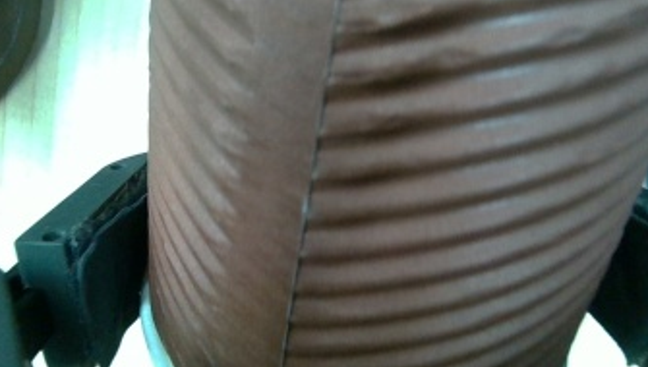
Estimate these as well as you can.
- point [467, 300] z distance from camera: 0.051 m
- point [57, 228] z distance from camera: 0.062 m
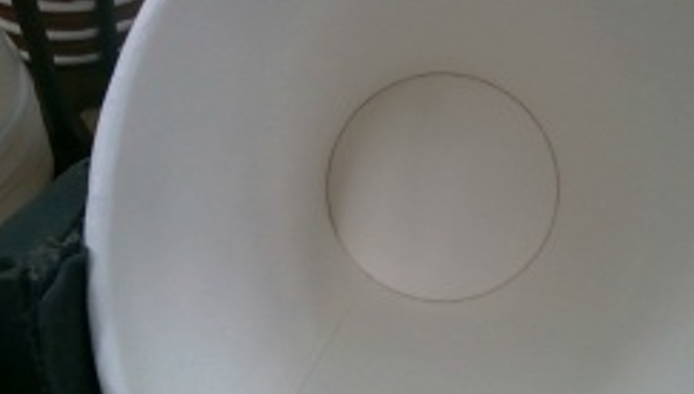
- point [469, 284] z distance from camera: 0.149 m
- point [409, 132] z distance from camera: 0.149 m
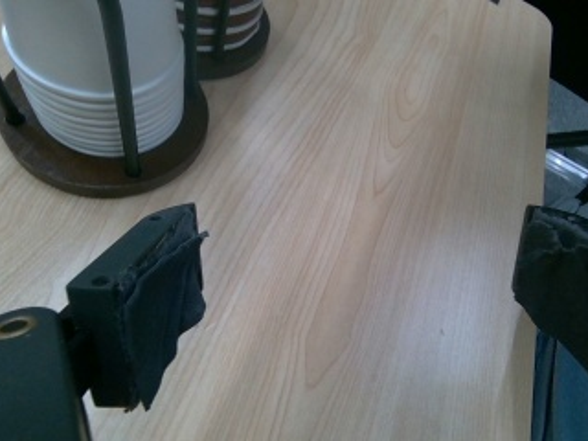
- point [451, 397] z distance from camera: 0.210 m
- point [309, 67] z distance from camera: 0.302 m
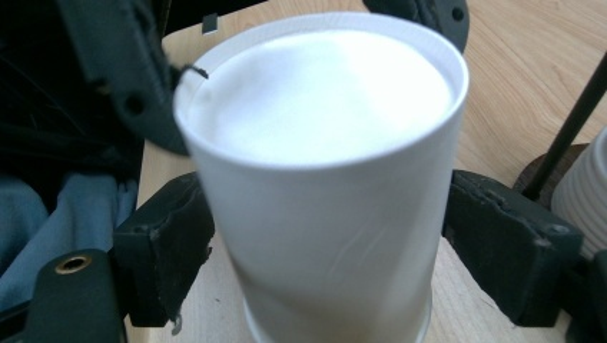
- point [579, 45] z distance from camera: 0.254 m
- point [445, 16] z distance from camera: 0.075 m
